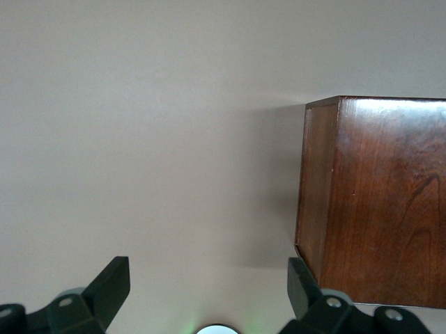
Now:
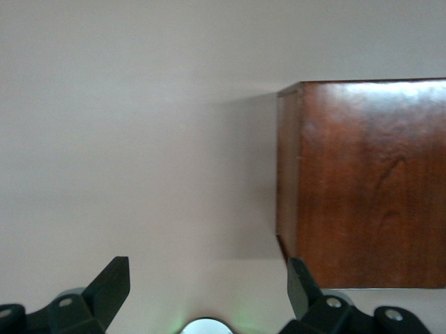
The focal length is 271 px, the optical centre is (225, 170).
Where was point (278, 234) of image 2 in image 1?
[297, 245]
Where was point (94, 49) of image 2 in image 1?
[128, 51]
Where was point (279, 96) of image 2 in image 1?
[307, 108]
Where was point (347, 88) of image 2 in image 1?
[385, 104]
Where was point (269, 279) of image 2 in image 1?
[284, 289]
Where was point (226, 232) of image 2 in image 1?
[244, 239]
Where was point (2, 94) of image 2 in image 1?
[35, 91]
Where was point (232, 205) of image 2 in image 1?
[252, 213]
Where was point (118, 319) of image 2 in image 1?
[129, 320]
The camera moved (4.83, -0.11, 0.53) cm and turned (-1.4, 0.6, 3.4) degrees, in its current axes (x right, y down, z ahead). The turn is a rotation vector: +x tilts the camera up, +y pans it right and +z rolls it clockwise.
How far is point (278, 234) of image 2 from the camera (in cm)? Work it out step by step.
In image 1: (297, 245)
Lens distortion: small
Without the rotation = (297, 245) rotated by (1.4, -0.6, -3.4) degrees = (298, 233)
Disparity in x = 298 − 278 = 20 px
Pixels from centre = 298 − 225 = 73 px
Depth = (focal length × move right − pixels from centre × move ahead) ÷ disparity = (271 × 4.83 − 73 × 0.53) ÷ 20 = (1308.93 − 38.69) ÷ 20 = 1270.24 ÷ 20 = 63.5 cm
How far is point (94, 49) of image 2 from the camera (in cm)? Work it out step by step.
In image 1: (128, 51)
Lens distortion: small
Without the rotation = (128, 51) rotated by (1.4, -0.6, -3.4) degrees = (117, 49)
Disparity in x = 117 − 94 = 23 px
Pixels from centre = 117 − 225 = -108 px
Depth = (focal length × move right − pixels from centre × move ahead) ÷ disparity = (271 × 4.83 − (-108) × 0.53) ÷ 23 = (1308.93 − (-57.24)) ÷ 23 = 1366.17 ÷ 23 = 59.4 cm
